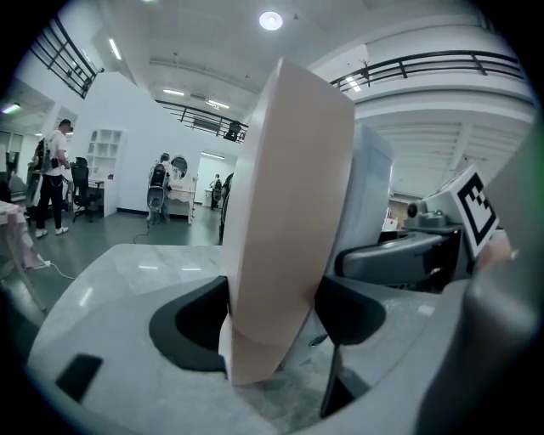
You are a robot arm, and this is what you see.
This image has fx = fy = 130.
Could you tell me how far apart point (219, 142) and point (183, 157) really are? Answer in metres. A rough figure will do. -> approx 2.0 m
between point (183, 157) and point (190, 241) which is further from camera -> Point (183, 157).
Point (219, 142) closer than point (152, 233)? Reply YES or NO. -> NO
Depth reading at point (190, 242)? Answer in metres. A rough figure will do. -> About 1.9 m from the camera.
